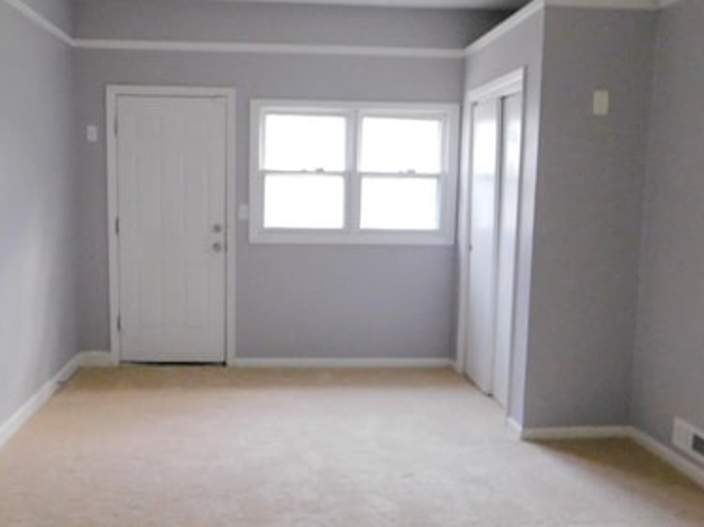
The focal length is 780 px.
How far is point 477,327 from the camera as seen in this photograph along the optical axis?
17.9 ft

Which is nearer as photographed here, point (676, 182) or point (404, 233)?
point (676, 182)

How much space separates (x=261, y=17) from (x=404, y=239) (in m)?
1.91

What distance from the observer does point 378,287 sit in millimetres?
5895

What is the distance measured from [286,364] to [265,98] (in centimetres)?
198

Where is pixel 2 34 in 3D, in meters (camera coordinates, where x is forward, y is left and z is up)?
(4.01, 1.82, 1.19)

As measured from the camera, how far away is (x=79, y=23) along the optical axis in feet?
17.9

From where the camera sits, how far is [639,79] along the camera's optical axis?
420 centimetres

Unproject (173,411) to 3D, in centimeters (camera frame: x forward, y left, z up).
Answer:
(467, 109, -90)

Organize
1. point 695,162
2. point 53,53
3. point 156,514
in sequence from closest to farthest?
point 156,514, point 695,162, point 53,53

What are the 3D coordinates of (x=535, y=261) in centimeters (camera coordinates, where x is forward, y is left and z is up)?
(422, -99, 1)

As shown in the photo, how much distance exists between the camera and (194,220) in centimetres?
572

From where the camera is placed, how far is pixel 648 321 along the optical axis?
420 centimetres

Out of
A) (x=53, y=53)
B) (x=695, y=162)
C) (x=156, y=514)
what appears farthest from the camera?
(x=53, y=53)

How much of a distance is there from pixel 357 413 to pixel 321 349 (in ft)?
4.04

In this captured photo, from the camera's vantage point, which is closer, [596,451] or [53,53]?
[596,451]

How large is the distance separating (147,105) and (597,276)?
11.0 ft

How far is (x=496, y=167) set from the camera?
16.5 feet

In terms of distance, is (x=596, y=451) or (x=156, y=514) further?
(x=596, y=451)

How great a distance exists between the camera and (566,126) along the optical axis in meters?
4.17

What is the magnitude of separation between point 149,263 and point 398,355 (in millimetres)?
2008

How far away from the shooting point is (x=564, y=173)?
420 cm

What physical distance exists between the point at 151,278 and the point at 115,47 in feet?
5.49
